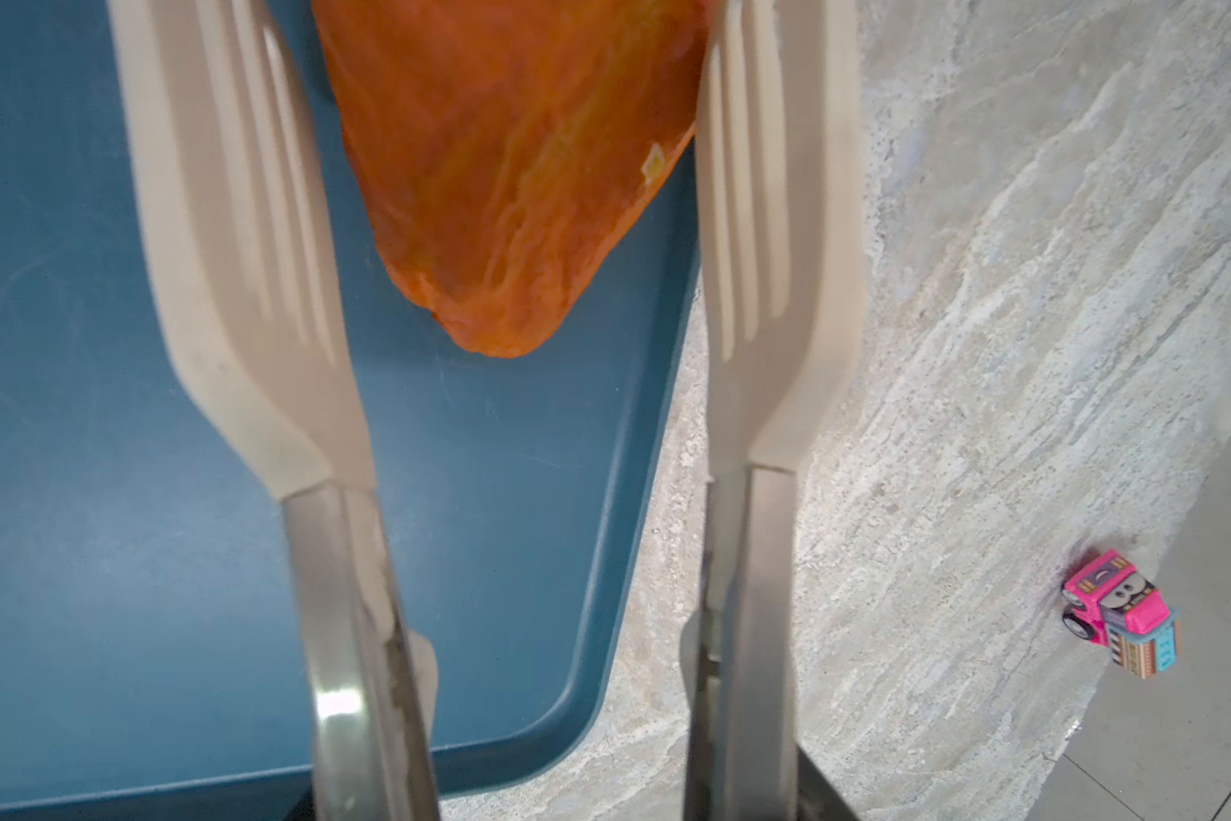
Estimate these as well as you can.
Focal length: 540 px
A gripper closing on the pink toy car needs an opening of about 3.7 cm.
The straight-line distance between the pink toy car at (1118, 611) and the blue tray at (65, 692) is 41.3 cm.
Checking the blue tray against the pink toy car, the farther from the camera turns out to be the pink toy car.
